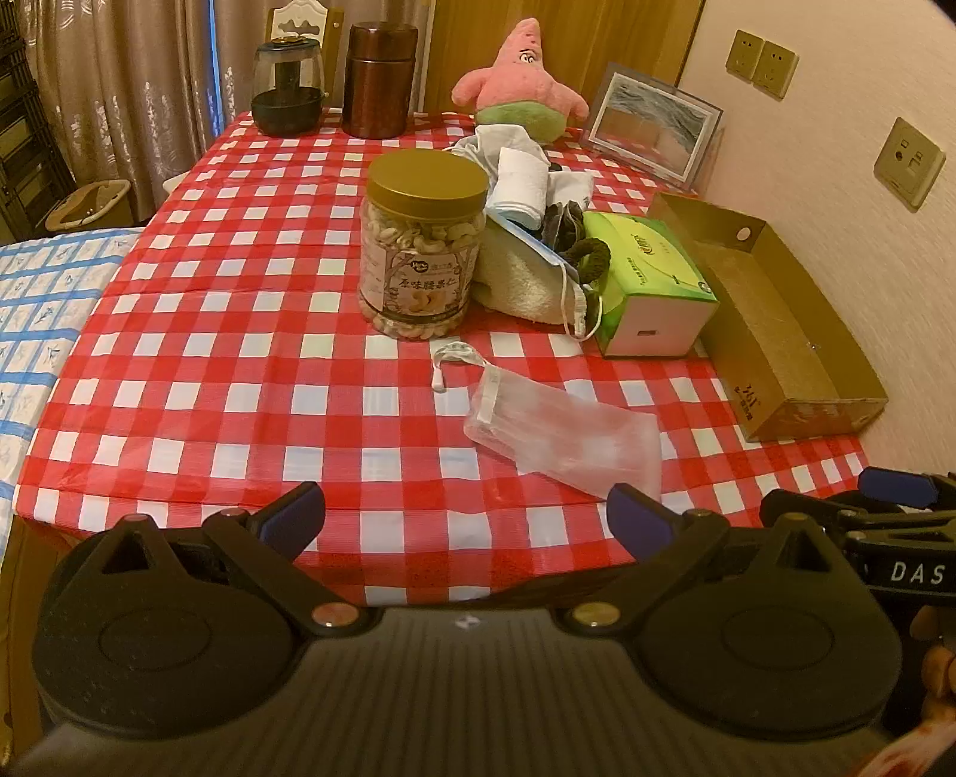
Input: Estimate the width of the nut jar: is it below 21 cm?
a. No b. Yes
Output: b
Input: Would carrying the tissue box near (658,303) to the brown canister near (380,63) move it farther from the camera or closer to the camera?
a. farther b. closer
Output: a
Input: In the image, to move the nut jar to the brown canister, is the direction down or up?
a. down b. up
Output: b
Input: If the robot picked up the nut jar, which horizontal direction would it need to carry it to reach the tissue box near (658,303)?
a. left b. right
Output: b
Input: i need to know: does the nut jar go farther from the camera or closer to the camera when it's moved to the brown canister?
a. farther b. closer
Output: a
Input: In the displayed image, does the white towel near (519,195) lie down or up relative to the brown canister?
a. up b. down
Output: b
